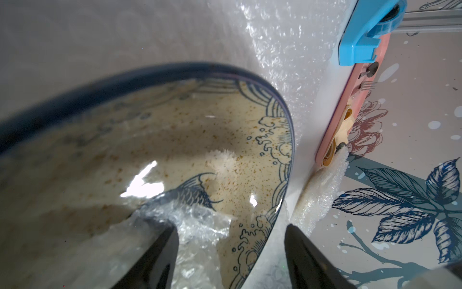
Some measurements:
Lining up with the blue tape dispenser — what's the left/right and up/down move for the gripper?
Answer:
right by 18.8 centimetres and up by 12.9 centimetres
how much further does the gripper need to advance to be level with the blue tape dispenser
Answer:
roughly 18.9 centimetres
